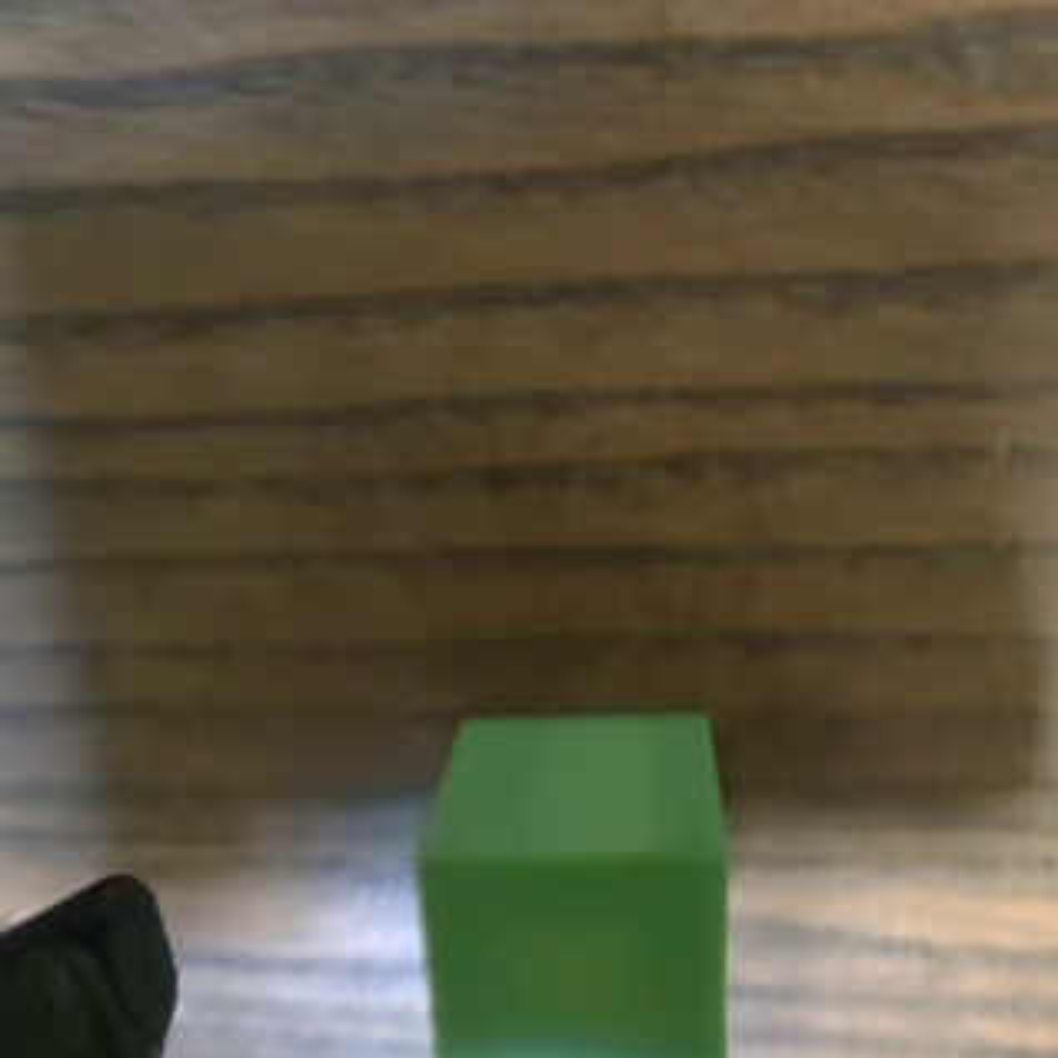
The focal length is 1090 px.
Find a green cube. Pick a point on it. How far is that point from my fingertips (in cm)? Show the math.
Where the fingertips would meet: pixel (663, 945), depth ≈ 9.9 cm
Green cube: pixel (570, 899), depth ≈ 9.4 cm
Forward = object depth - fingertip depth = 9.4 - 9.9 = -0.5 cm
Right of the fingertips ≈ -0.8 cm
Down from the fingertips ≈ -0.6 cm
Distance = sqrt(forward^2 + right^2 + down^2) = sqrt((-0.5)^2 + (-0.8)^2 + (-0.6)^2) = 1.1 cm
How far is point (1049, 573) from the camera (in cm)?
11.5
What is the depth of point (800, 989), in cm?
12.9
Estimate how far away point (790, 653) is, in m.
0.12
